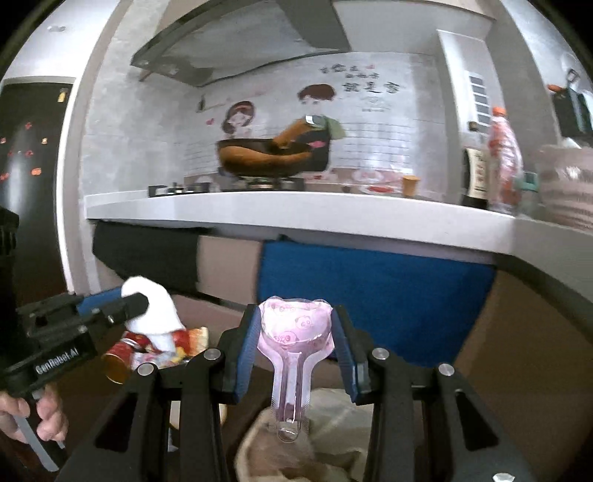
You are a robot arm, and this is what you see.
Prompt: distance camera pixel (229, 132)
Response: 100.4 centimeters.

Prompt: Where along the depth axis is pixel (203, 154), counting from the camera?
Response: 108.9 centimeters.

Prompt: Kindly provide the distance between pixel (316, 138) and pixel (268, 432).
Response: 95.5 centimeters.

Prompt: Along the viewing direction, how far away is pixel (442, 123)?
Response: 64.4 centimeters.

Prompt: Range to pixel (268, 432)?
Response: 24.4 centimeters.

Prompt: Verify: pixel (316, 138) has smaller depth from the camera than pixel (397, 144).
Response: No.

Prompt: Please report the distance between the lens and pixel (334, 178).
Response: 87.1 centimeters.

